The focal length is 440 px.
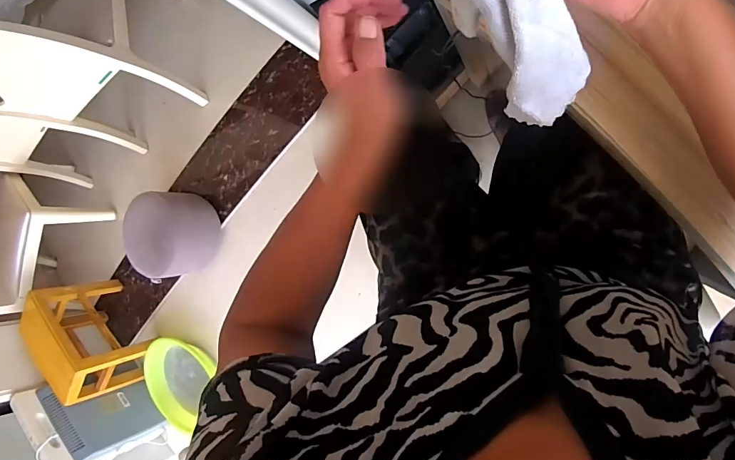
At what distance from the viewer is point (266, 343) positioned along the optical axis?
0.416m

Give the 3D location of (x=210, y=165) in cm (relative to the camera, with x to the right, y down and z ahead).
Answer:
(-53.1, -20.2, 140.4)

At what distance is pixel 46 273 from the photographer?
1780 mm

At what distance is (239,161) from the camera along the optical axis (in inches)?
54.16

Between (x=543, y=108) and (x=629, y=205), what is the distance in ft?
1.031

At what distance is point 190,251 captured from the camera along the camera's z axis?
4.149 feet

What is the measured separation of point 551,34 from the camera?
0.208 metres

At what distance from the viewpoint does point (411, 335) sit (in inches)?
12.29

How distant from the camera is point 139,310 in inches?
62.89

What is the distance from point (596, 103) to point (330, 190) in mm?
245

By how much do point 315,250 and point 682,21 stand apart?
13.23 inches

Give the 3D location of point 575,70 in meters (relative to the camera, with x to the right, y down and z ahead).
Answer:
(0.132, -0.098, 0.242)

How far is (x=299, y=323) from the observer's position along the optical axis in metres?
0.421

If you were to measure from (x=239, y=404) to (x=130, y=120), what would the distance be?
1.632m

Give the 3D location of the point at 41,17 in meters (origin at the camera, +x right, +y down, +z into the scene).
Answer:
(-1.301, -0.737, 1.208)

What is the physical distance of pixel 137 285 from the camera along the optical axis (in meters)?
1.597
